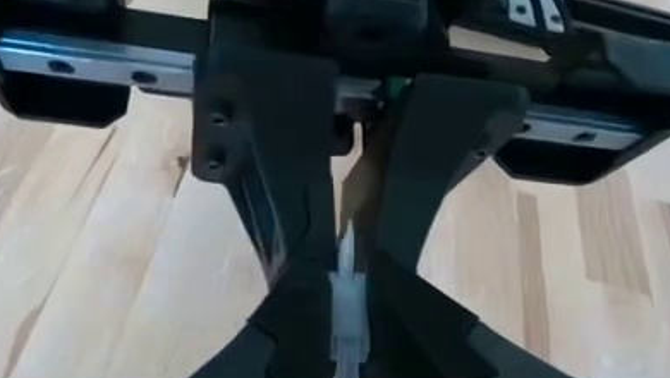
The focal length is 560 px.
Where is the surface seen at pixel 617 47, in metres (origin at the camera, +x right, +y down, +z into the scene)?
(0.071, -0.036, 0.147)

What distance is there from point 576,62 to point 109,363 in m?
0.246

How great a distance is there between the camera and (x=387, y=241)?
12.5cm

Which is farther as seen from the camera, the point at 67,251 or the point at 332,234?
the point at 67,251

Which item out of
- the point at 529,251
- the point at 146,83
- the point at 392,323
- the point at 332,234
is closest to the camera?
the point at 392,323

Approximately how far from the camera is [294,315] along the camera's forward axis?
0.076 meters

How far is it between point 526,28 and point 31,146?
1.277 feet

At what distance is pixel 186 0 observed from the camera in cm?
43.3

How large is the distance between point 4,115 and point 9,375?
0.168 m

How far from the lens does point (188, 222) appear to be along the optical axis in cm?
32.6

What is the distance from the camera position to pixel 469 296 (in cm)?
34.0

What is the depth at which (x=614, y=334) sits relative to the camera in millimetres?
347

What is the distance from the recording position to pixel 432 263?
347 mm

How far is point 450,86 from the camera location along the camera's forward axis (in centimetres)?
13.4

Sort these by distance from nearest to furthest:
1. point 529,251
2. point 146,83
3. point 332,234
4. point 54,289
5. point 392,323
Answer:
point 392,323 → point 332,234 → point 146,83 → point 54,289 → point 529,251

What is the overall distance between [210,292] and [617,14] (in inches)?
17.01

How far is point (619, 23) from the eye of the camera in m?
0.509

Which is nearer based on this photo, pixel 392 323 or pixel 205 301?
pixel 392 323

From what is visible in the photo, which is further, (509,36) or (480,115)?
(509,36)

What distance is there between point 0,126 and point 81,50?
0.820 feet

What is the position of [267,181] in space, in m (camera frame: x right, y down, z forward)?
(-0.015, -0.002, 0.121)

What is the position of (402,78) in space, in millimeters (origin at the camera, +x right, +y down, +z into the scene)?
(18, -30, 152)

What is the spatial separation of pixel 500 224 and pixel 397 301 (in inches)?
12.16
